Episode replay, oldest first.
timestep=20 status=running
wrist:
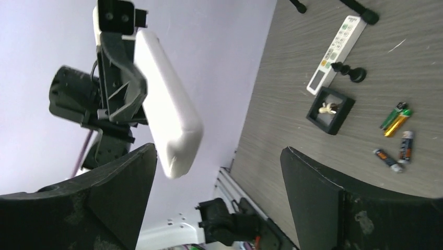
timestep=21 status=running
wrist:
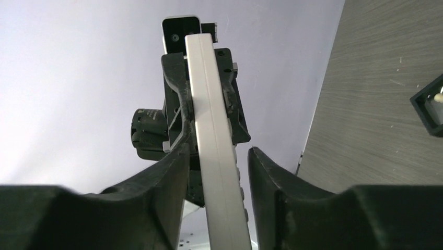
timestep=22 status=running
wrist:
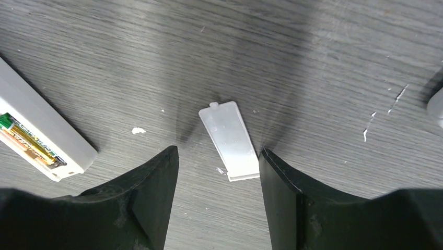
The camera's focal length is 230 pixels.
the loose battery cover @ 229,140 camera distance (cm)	14.8
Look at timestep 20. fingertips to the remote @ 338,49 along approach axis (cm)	28.3
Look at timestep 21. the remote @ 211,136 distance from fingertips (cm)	2.6
